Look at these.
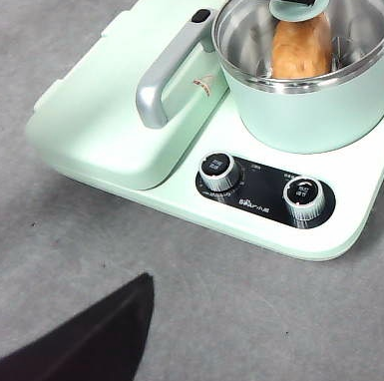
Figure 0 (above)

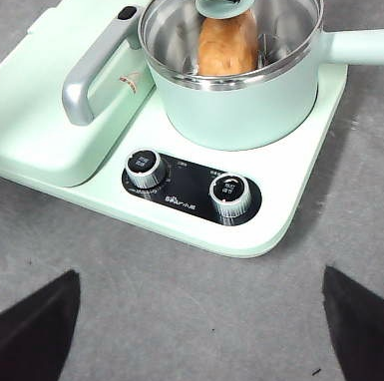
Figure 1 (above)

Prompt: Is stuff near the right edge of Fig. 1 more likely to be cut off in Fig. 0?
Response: yes

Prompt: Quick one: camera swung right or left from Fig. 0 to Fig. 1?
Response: right

